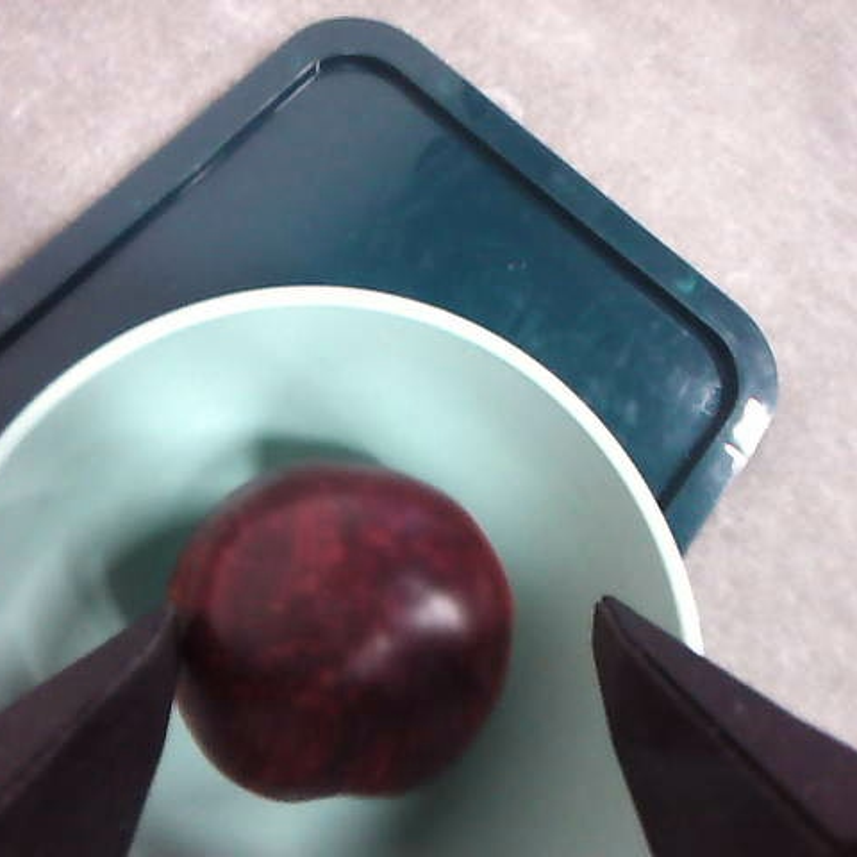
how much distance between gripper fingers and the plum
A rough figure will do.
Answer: Around 1 centimetre.
